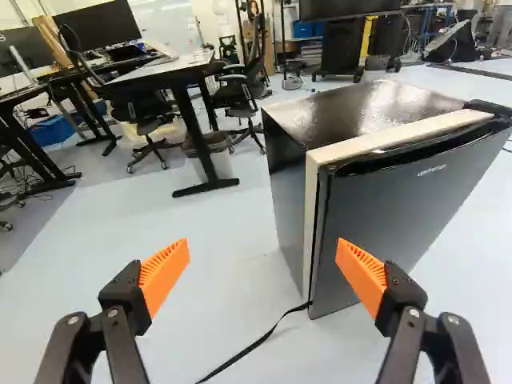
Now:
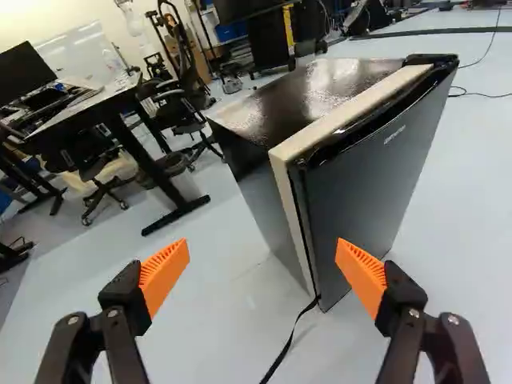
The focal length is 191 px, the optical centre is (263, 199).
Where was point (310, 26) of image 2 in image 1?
[389, 41]
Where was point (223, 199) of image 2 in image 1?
[251, 187]
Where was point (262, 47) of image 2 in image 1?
[333, 52]
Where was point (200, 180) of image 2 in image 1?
[235, 163]
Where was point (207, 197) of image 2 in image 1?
[237, 180]
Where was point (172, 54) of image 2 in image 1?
[246, 39]
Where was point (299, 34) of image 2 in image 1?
[375, 47]
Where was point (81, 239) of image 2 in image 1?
[121, 183]
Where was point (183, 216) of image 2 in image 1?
[211, 191]
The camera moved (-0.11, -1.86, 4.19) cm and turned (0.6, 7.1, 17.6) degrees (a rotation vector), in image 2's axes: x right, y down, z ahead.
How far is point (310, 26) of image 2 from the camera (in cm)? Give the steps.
Match in image 1: (389, 41)
Lens distortion: small
Corrected for the turn = (389, 41) rotated by (-0.6, -7.1, -17.6) degrees = (308, 27)
Parallax in x = 308 - 310 = -2 px, too small to triangulate
Depth by eye: about 366.1 cm
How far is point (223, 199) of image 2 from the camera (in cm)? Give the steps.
Match in image 1: (251, 187)
Lens distortion: small
Corrected for the turn = (251, 187) rotated by (-0.6, -7.1, -17.6) degrees = (224, 197)
Parallax in y = 197 - 199 = -2 px, too small to triangulate
Depth by eye: about 150.1 cm
